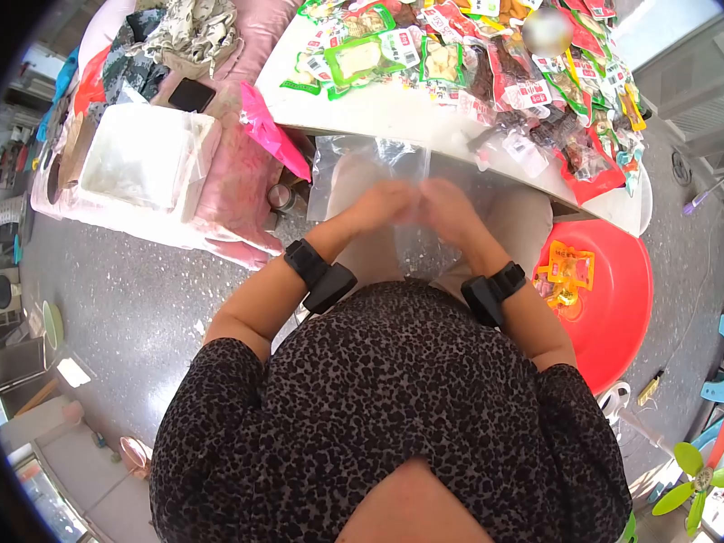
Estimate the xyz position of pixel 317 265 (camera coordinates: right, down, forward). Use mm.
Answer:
(-55, -7, 337)

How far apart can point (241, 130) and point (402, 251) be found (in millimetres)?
583

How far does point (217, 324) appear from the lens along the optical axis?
296mm

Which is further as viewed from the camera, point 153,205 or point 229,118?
point 229,118

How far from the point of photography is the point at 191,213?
45.5cm

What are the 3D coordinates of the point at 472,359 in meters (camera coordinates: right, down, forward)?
(0.091, 0.074, 0.210)

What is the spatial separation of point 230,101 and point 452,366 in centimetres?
60.9

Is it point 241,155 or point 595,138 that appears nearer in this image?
point 595,138

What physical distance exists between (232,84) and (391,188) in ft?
1.457

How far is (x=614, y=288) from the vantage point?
74.4 centimetres

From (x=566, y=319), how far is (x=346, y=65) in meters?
1.052

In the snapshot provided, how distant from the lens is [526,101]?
316 mm

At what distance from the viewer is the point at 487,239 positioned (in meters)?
0.336

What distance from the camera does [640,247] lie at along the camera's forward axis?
23.76 inches

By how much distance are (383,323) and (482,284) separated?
151mm

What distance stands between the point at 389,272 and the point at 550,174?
31.6 cm

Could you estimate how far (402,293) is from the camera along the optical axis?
398 mm

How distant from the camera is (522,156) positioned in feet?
1.147

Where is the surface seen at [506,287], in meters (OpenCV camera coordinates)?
(0.187, 0.021, 0.325)

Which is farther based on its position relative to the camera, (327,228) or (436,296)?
(436,296)

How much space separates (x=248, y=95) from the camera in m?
0.395
